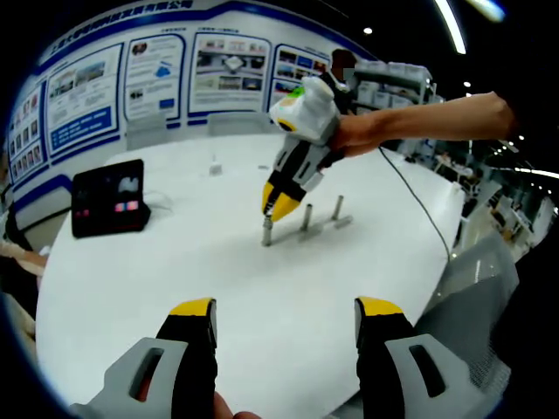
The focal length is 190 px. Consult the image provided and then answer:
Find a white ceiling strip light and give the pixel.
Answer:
[450,26]

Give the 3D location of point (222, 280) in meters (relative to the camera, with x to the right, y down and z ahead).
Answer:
(-0.085, 0.094, 0.240)

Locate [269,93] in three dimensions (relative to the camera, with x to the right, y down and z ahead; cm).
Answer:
(-16.8, -153.4, 200.7)

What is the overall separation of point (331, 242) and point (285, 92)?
242.9 cm

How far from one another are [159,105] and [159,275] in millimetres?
2054

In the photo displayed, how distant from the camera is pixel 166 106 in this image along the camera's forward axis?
1456mm

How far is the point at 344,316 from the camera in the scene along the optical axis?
0.212 m

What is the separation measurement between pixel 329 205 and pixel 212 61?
2101 mm

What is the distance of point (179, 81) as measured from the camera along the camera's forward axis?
4.472 feet

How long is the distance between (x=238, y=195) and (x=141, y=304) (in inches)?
12.70

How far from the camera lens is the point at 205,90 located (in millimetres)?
1591

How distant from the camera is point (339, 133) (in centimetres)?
22.1

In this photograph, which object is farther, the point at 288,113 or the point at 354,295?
the point at 354,295

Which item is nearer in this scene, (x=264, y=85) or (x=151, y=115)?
(x=151, y=115)

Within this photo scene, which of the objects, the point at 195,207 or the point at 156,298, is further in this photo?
the point at 195,207

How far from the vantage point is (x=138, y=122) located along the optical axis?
1.243 metres

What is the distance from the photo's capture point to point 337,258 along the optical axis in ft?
0.995

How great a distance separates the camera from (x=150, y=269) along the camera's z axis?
22.6cm
